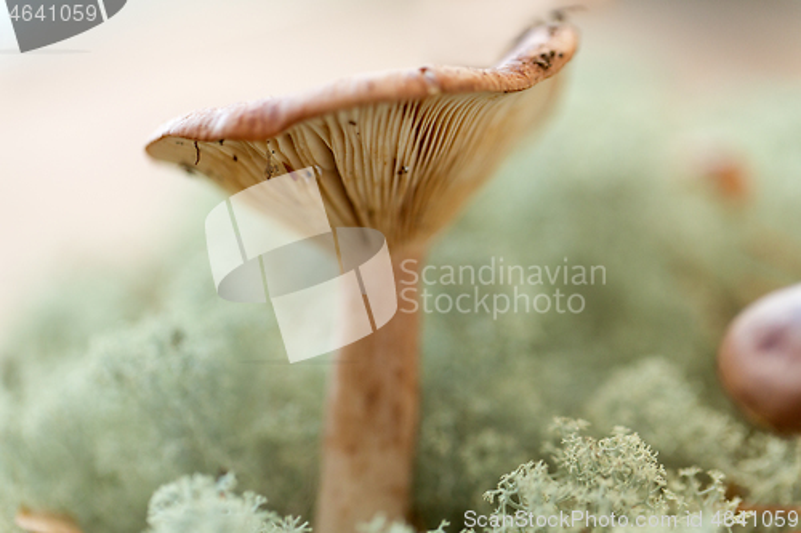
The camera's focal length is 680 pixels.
Report the longest visible dimension of the brown mushroom cap at (382,136). approximately 55 mm
